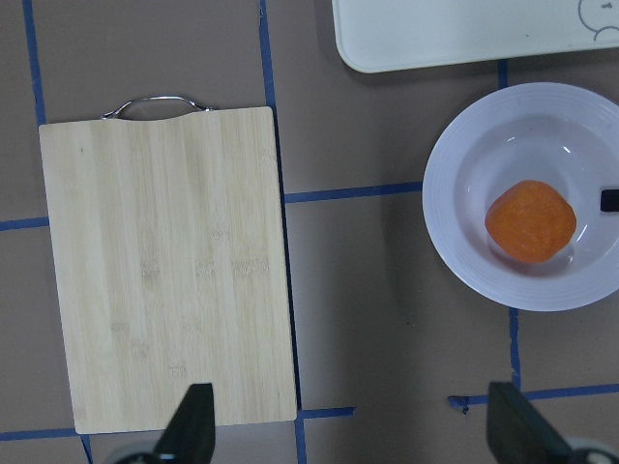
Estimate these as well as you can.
Tell me the sideways distance I'd have to cover to line up with the orange at 529,219. In millimeters, please. Use signs: + is right.
Answer:
187
In the camera on the hand, the round plate at 548,132 is how much up or down from the gripper center line in millimeters? Positive means up.
Answer:
124
Could you estimate how far the round plate at 548,132 is from the camera in millimeters?
Answer:
443
Does reaching the round plate at 548,132 mean moving the hand left or right?
Answer:
right
I'm the arm. In my wrist camera, how far is the orange at 529,219 above or below where I'm pointing in millimeters? Use signs: + is up.
Answer:
41
What's the approach-axis offset to the orange at 529,219 from the fingertips in millimeters?
Answer:
263
